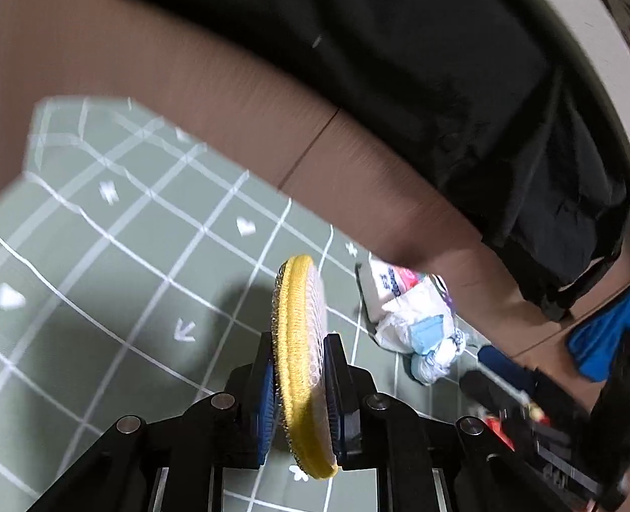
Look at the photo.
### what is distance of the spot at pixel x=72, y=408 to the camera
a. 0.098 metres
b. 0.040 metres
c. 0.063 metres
a

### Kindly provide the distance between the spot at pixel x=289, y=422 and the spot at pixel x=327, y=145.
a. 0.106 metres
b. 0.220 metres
b

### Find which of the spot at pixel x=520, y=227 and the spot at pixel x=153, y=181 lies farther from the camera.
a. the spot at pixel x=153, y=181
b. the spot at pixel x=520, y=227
b

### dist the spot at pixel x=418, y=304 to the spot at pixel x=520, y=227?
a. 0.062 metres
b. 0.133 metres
b

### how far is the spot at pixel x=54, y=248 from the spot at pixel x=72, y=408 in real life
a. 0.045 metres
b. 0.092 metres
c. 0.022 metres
b

